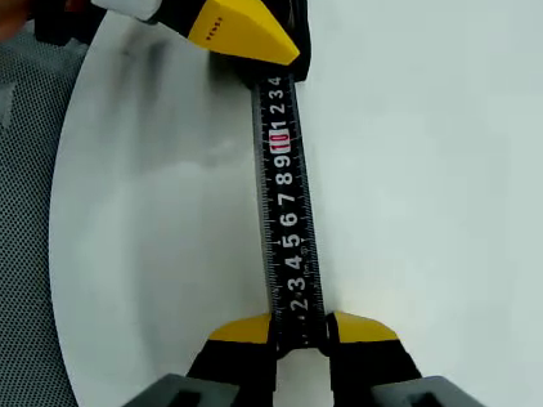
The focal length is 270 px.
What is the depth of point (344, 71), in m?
0.159
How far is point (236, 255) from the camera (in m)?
0.133
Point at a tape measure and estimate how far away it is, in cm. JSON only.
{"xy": [290, 244], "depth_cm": 11.6}
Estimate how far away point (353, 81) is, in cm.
15.7
